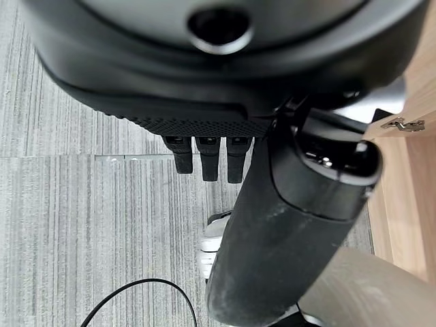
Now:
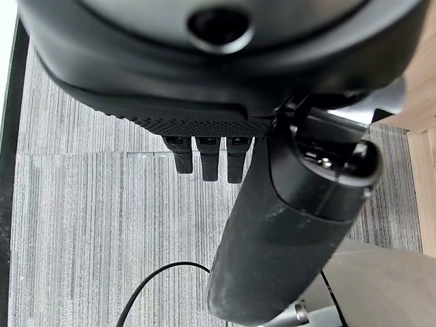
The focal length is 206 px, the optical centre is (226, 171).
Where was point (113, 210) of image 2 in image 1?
[79, 217]
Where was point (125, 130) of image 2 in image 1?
[93, 132]
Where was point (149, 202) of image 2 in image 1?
[120, 207]
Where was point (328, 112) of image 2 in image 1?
moved
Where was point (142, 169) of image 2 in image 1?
[112, 172]
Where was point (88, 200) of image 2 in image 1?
[50, 206]
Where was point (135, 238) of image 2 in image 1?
[105, 245]
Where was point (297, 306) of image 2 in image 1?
hidden
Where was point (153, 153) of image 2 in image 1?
[124, 156]
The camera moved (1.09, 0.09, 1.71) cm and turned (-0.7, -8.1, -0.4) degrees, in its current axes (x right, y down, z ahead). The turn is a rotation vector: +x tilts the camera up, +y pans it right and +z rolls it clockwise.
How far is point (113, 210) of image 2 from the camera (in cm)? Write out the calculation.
Same point in image 1: (79, 217)
Lens distortion: small
Corrected for the turn = (79, 217) rotated by (0.7, 8.1, 0.4) degrees = (119, 210)
Disparity in x = 119 − 113 = 6 px, too small to triangulate
Depth by eye ≈ 59.1 cm
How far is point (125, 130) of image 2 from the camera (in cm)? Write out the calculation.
Same point in image 1: (93, 132)
Lens distortion: small
Corrected for the turn = (93, 132) rotated by (0.7, 8.1, 0.4) degrees = (131, 132)
Disparity in x = 131 − 125 = 6 px, too small to triangulate
Depth by eye ≈ 62.0 cm
